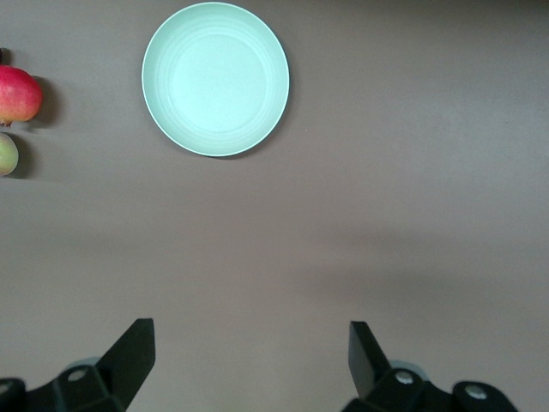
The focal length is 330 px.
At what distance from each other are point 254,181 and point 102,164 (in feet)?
0.84

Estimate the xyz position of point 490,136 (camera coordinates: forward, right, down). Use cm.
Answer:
(54.2, 35.2, -11.8)

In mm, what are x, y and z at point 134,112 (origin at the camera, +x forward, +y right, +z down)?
(538, -232, -154)

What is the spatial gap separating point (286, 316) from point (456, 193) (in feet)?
1.19

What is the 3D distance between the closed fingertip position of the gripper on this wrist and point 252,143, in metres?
0.40

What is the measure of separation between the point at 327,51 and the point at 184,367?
0.61m

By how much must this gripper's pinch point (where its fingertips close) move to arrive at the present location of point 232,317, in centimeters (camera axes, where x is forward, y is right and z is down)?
(43.3, -6.8, 13.8)

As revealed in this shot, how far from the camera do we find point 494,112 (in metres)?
0.54

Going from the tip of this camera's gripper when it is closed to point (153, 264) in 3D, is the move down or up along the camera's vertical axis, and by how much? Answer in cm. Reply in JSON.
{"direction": "down", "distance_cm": 4.1}

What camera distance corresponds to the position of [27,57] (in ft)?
1.71

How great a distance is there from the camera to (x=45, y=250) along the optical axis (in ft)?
1.89

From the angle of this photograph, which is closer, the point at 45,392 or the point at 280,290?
the point at 45,392

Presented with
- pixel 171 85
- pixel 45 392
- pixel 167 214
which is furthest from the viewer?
pixel 167 214

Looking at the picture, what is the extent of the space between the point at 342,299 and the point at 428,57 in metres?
0.43

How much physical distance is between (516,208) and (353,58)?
374 millimetres

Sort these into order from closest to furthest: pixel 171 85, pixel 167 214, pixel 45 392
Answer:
pixel 45 392, pixel 171 85, pixel 167 214

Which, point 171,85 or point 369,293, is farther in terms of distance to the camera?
point 369,293

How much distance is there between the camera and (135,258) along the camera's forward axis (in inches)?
22.81

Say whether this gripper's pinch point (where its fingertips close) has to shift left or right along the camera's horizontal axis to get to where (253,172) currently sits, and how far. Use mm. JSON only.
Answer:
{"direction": "left", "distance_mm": 28}

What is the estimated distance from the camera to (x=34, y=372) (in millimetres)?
618

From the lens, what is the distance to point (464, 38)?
518 millimetres

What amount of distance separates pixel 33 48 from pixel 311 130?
0.46 metres

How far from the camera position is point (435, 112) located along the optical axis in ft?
1.76

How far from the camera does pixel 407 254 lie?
0.57 metres

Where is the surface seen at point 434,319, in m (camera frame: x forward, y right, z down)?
(0.594, 0.284, 0.202)

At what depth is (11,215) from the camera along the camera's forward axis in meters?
0.57
